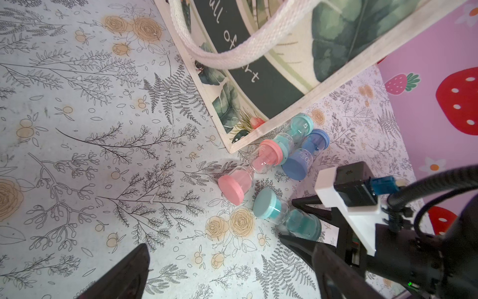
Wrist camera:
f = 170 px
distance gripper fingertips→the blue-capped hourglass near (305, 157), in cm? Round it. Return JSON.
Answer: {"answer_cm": 22}
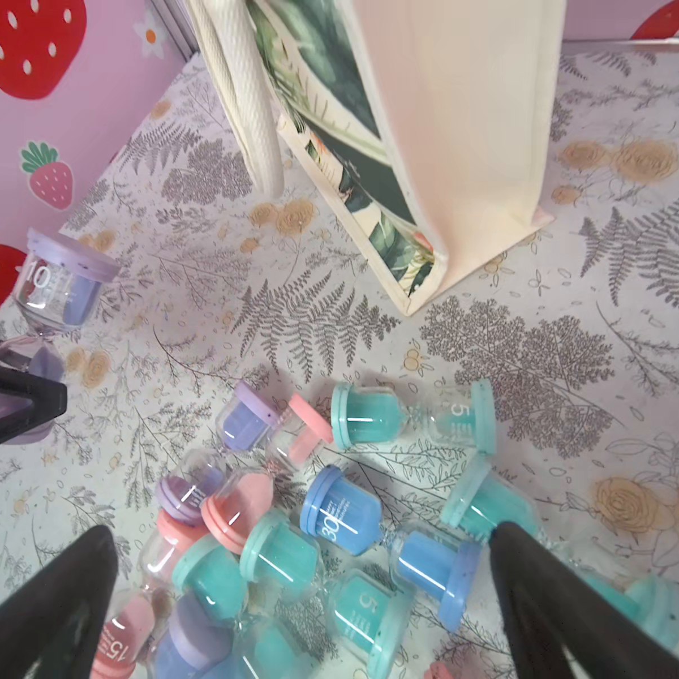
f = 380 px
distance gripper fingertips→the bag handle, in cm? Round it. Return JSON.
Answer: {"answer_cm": 19}
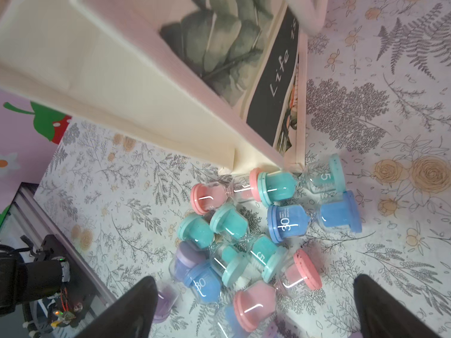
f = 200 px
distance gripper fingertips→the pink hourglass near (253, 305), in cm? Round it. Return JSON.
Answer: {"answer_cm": 16}
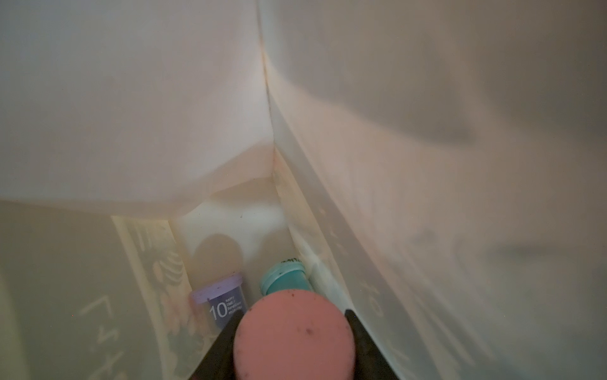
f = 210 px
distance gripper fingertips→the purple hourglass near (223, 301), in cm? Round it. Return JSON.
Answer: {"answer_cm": 10}
